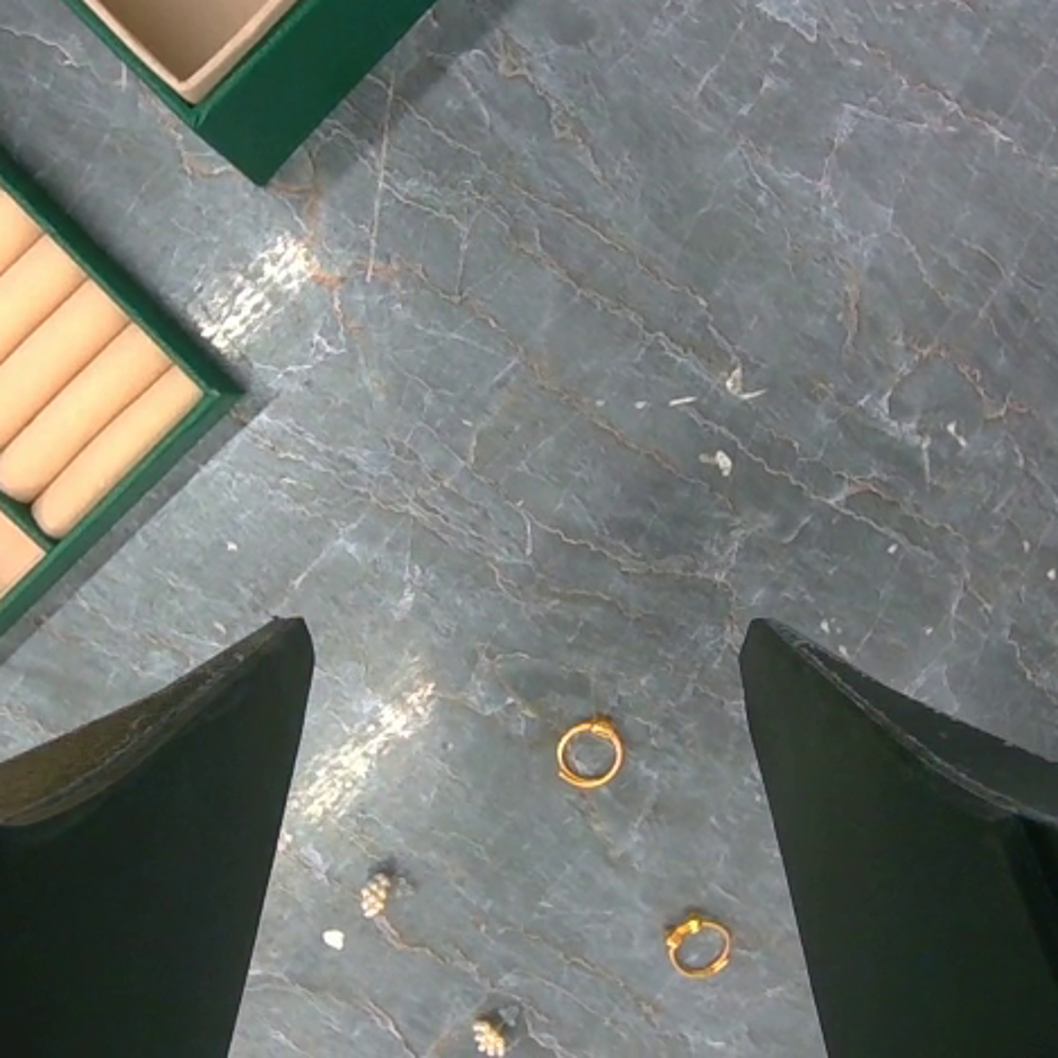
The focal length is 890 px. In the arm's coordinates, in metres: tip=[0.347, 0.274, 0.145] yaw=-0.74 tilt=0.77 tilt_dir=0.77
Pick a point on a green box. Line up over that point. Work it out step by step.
Green box: at (215, 386)
Spot straight below the gripper: (505, 545)
Error right in the image ~ -0.083 m
Error up in the image ~ 0.049 m
Image right, in the arm's axes = (cos(yaw), sin(yaw)) = (cos(-0.74), sin(-0.74)) = (0.738, -0.674)
Image up, in the arm's axes = (-sin(yaw), cos(yaw)) = (0.674, 0.738)
Move = error right * image right + error up * image up = -0.083 * (0.738, -0.674) + 0.049 * (0.674, 0.738) = (-0.028, 0.092) m
Goal = tip + move = (0.347, 0.274) + (-0.028, 0.092) = (0.319, 0.366) m
Length of the move = sqrt((-0.028)**2 + 0.092**2) = 0.096 m
Lined up before moving (within 0.02 m)? 0.096 >= 0.02, so no
